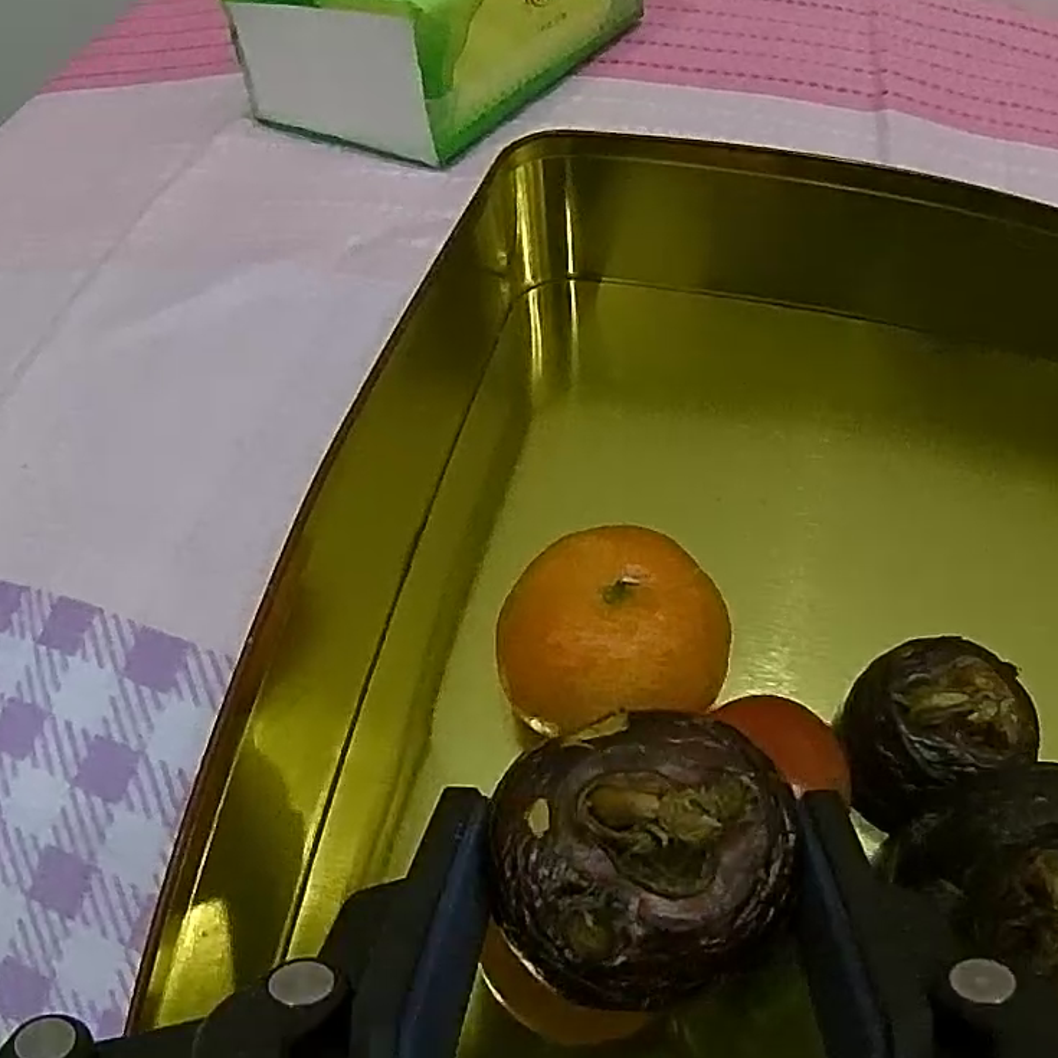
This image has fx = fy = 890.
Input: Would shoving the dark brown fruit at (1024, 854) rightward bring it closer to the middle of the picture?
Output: No.
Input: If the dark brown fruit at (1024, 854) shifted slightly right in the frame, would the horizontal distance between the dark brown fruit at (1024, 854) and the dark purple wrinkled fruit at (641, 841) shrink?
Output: No.
